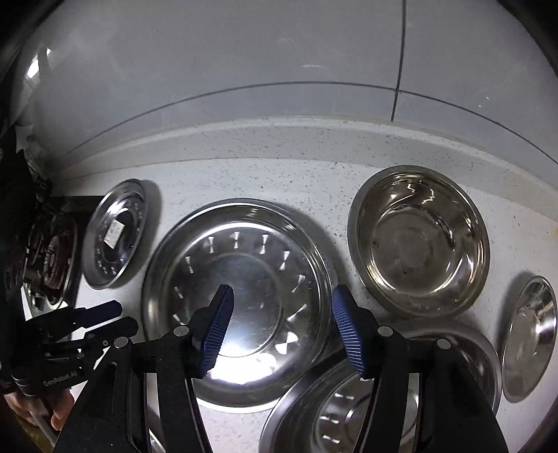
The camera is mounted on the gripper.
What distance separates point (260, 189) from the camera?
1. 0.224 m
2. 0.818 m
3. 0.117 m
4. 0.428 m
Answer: 1.
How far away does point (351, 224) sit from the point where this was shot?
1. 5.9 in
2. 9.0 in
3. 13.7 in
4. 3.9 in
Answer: 1.
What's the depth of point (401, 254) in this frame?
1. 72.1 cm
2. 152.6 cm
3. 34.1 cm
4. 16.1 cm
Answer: 4.
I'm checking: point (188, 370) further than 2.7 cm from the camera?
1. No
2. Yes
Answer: 2.
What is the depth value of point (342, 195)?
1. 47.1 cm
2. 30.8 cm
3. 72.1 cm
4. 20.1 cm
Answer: 4.
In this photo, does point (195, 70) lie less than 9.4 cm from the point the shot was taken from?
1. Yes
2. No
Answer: 2.
